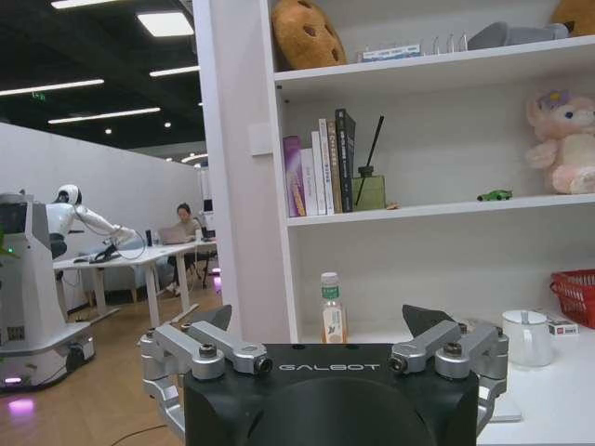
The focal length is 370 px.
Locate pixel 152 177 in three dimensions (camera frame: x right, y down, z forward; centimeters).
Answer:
(-239.9, -84.2, 595.3)

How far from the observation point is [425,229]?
109.0 centimetres

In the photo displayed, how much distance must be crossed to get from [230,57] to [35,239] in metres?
2.185

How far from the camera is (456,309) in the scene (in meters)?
1.099

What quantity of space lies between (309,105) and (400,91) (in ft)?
0.859

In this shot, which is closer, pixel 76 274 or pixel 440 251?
pixel 440 251

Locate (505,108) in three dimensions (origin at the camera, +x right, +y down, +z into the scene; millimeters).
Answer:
(589, -344, 1037)

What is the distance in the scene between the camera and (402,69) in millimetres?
844

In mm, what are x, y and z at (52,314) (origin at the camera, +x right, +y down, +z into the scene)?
(-1762, 614, 2594)

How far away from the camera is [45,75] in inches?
239.56

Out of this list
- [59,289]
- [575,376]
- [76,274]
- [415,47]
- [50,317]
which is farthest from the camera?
[76,274]

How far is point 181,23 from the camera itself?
4695 millimetres

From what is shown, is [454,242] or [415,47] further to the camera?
[454,242]

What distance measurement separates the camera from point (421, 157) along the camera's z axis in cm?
107.3

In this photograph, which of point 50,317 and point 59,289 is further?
point 59,289

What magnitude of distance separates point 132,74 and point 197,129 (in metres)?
1.311

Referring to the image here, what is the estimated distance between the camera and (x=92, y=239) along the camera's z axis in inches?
173.08

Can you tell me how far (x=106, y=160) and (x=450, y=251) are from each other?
506.3 centimetres

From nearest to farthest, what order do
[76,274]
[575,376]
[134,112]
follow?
[575,376] < [76,274] < [134,112]

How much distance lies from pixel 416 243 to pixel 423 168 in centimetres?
22.4

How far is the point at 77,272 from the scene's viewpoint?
429.9 centimetres

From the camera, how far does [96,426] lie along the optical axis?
2013 mm

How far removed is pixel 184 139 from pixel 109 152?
1728 millimetres
